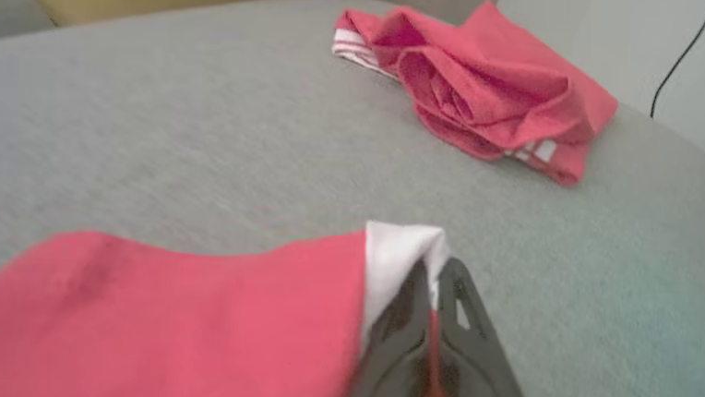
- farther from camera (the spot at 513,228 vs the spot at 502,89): spot at 502,89
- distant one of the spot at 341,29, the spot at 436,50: spot at 341,29
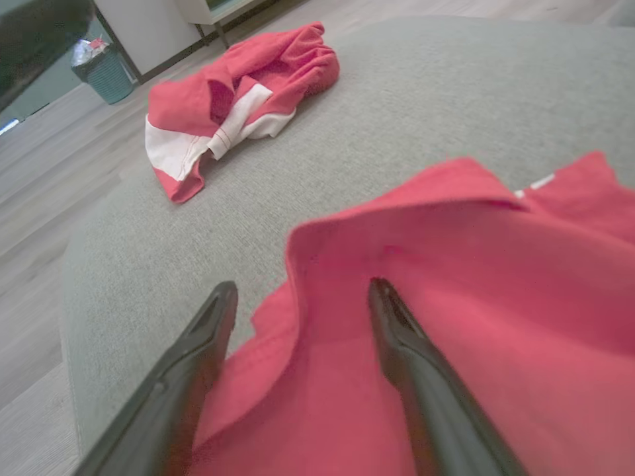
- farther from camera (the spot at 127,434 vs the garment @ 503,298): garment @ 503,298
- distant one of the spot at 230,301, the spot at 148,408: spot at 230,301
